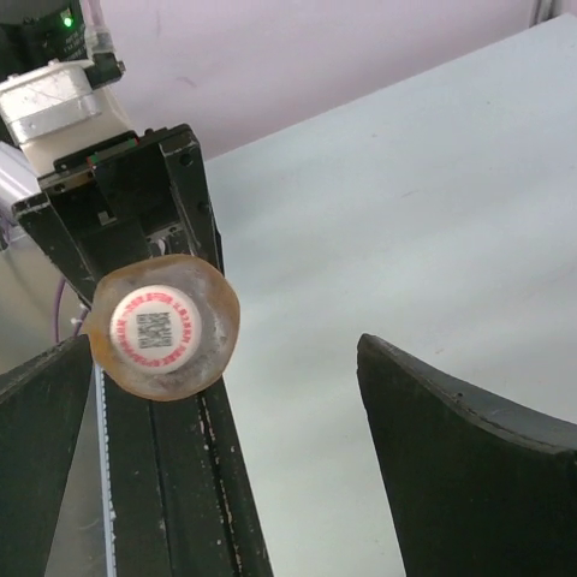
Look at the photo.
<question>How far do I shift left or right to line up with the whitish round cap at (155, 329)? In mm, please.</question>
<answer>Left by 23 mm.</answer>
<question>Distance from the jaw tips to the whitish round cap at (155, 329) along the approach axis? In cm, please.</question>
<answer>~0.9 cm.</answer>
